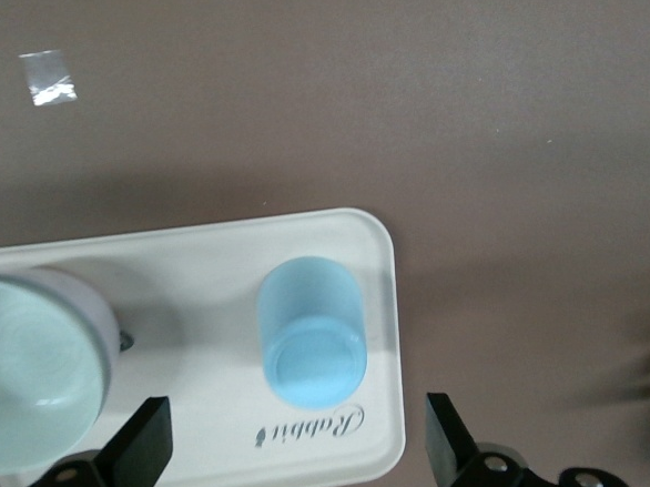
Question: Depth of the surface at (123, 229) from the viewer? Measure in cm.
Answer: 28.6 cm

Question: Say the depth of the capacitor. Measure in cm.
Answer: not found

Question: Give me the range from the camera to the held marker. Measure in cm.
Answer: not in the image

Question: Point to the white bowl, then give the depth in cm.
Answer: (18, 377), 28.6 cm

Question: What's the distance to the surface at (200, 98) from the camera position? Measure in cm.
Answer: 27.0 cm

